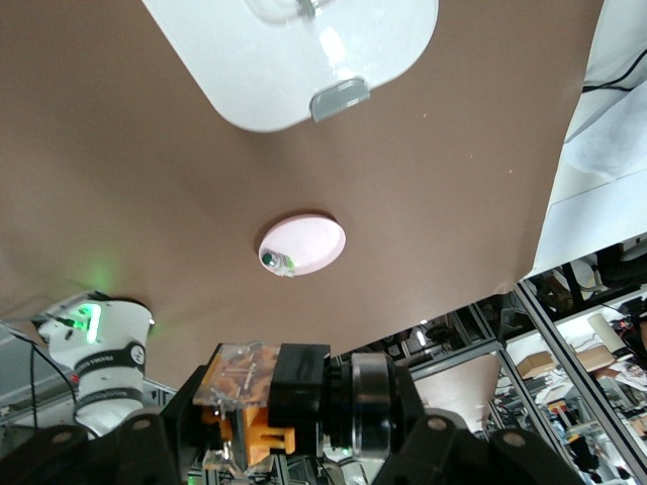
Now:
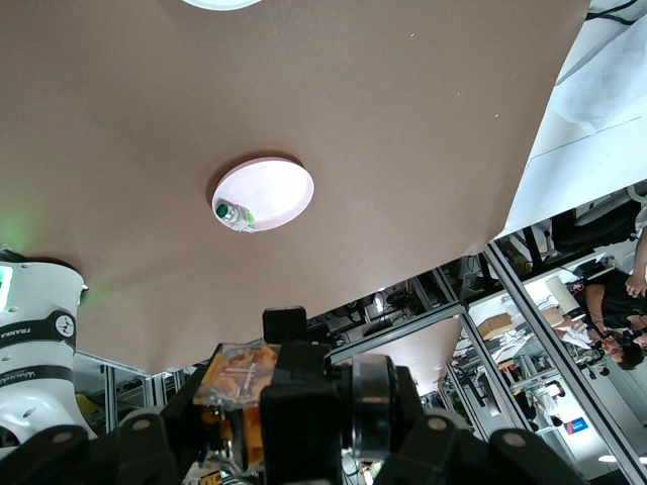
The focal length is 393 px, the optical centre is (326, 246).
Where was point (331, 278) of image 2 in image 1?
[364, 315]
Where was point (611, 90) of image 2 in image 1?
[621, 144]
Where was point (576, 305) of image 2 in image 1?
[622, 344]
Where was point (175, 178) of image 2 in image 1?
[229, 233]
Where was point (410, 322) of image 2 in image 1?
[449, 357]
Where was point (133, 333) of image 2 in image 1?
[188, 363]
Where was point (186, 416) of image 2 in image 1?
on the gripper
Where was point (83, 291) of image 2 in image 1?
[150, 325]
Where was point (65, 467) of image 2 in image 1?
on the gripper
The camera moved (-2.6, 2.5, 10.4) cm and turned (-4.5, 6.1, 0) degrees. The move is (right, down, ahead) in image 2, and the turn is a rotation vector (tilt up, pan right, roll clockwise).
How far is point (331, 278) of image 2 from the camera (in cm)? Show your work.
In image 1: (364, 315)
Lens distortion: small
Without the rotation = (364, 315) rotated by (4.5, -6.1, 0) degrees = (322, 283)
Shift in x = 322 - 331 = -9 px, too small to triangulate
Depth ≈ 109.3 cm
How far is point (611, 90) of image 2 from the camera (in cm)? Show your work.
In image 1: (621, 144)
Lens distortion: small
Without the rotation = (621, 144) rotated by (4.5, -6.1, 0) degrees = (566, 119)
Shift in x = 566 - 611 = -45 px
Pixels from centre = 566 - 326 = 240 px
Depth = (focal length * move right - pixels from centre * move ahead) / shift = (393 * (-2.6) - 240 * 10.4) / (-45) = (-1021.8 - 2496) / (-45) = -3517.8 / (-45) = 78.2 cm
